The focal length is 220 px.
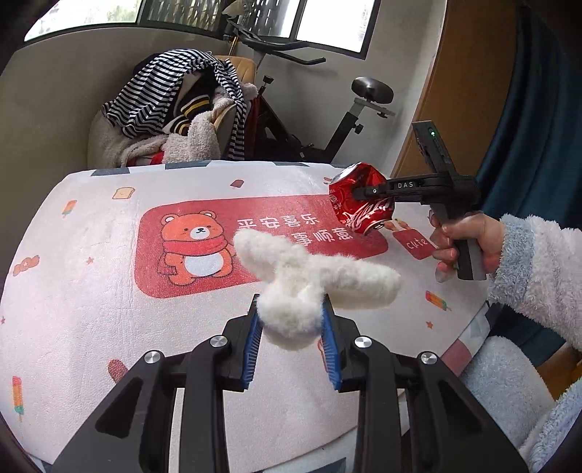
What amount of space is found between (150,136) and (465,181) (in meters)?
0.852

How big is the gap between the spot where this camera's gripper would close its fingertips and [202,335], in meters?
0.104

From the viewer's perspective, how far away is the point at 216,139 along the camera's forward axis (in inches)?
21.91

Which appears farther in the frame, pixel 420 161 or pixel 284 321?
pixel 420 161

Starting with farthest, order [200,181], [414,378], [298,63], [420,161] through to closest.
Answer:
[298,63], [420,161], [200,181], [414,378]

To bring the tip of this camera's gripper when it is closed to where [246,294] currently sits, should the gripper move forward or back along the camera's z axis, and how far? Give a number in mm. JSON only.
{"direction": "forward", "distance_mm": 95}

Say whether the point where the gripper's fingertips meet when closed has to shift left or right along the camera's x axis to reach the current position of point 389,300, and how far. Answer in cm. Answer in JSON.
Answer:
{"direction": "right", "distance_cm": 6.3}

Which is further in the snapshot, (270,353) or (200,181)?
(200,181)

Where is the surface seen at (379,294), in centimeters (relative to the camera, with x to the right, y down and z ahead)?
(5.4, 3.2, 12.5)

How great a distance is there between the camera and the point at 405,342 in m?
0.211

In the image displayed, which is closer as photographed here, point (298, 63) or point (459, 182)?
point (459, 182)

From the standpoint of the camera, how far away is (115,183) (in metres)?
0.327

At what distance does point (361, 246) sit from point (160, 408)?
0.325 meters

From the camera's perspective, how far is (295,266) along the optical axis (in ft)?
0.430

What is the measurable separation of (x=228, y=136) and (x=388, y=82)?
37.92 inches

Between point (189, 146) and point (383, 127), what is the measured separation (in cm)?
103.6

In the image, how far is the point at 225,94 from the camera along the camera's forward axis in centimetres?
58.8

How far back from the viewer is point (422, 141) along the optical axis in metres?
0.230

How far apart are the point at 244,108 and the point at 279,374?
75.8cm

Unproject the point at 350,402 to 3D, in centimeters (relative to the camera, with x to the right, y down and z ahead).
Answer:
(5.3, 14.1, 15.4)

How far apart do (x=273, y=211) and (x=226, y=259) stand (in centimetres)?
13.0

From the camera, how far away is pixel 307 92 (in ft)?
3.591

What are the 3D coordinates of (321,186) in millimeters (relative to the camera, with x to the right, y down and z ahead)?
(68, -120, 473)

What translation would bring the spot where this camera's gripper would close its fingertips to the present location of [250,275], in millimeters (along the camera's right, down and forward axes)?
(-43, 3, 116)

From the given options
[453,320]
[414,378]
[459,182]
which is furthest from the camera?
[453,320]

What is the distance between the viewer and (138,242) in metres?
0.242

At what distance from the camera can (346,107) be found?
107.2 centimetres
